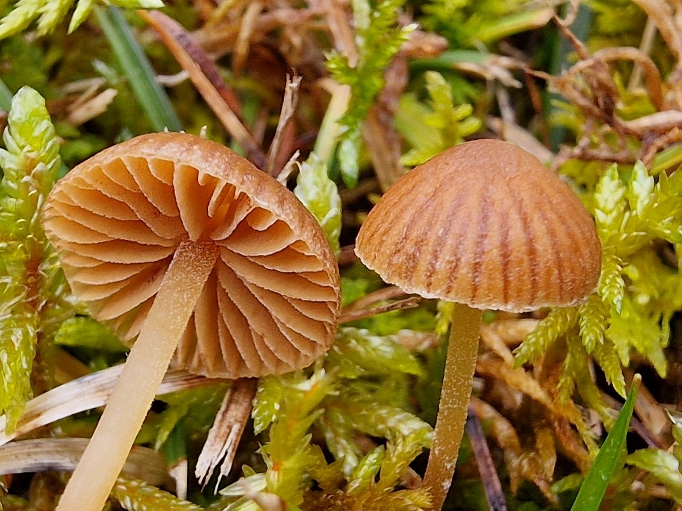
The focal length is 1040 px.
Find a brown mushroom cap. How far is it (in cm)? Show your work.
Pixel: (199, 206)
Edges: (62, 180), (334, 327)
Apparent size = √((334 − 62)² + (327 − 180)²) = 309 px
Physical size ≈ 1.5 cm
Depth = focal length × physical size ÷ apparent size = 1040 × 1.5 ÷ 309 = 5.0 cm
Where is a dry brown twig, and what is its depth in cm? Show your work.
Pixel: (205, 80)
Edges: (154, 11), (263, 164)
Apparent size = √((263 − 154)² + (164 − 11)²) = 188 px
Physical size ≈ 1.1 cm
Depth = focal length × physical size ÷ apparent size = 1040 × 1.1 ÷ 188 = 6.1 cm
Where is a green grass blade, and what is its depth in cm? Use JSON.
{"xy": [137, 71], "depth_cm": 5.9}
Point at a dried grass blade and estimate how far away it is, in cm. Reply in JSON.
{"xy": [227, 430], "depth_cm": 5.1}
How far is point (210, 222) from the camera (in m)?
0.050
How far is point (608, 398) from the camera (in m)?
0.054
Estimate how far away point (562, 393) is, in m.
0.052
